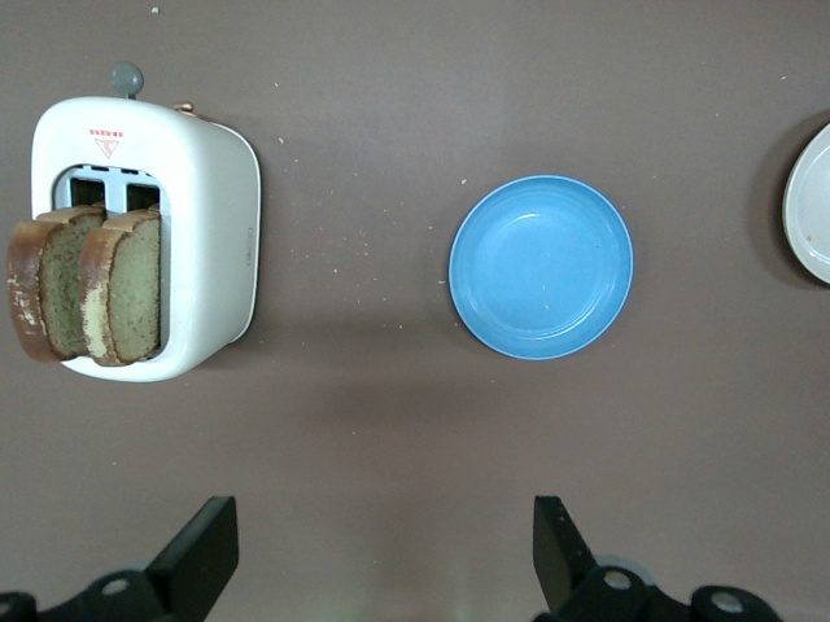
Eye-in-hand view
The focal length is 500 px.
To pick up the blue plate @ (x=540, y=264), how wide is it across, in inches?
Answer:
Roughly 7.8 inches
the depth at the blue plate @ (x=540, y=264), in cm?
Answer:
Roughly 55.2 centimetres
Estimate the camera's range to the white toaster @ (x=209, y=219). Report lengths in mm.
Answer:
Roughly 400 millimetres
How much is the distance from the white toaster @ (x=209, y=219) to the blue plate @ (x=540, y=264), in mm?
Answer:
Roughly 337 millimetres
